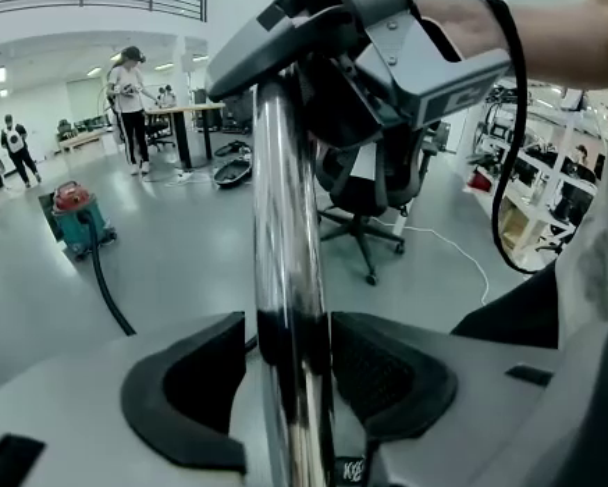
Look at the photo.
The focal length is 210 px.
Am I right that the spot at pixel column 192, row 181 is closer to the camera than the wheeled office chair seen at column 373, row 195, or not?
No

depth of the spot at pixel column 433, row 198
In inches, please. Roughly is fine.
Approximately 83 inches

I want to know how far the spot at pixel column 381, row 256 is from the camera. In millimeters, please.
Approximately 1327 millimeters

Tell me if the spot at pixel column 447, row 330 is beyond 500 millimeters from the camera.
Yes

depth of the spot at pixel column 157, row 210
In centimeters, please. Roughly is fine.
Approximately 156 centimeters

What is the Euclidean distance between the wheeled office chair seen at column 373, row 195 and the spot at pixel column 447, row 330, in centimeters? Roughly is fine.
Approximately 77 centimeters

